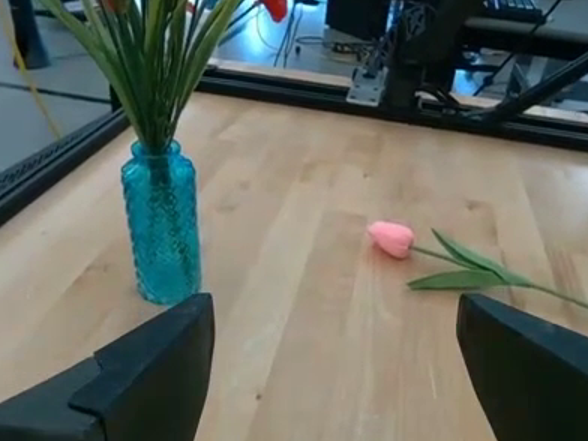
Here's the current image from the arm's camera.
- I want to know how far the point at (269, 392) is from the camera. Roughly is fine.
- ~0.35m
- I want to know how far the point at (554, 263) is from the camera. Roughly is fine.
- ~0.49m
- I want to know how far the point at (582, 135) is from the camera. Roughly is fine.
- ~0.73m
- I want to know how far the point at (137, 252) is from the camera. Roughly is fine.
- ~0.39m
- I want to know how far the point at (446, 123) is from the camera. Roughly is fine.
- ~0.75m
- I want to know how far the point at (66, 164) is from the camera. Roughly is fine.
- ~0.58m
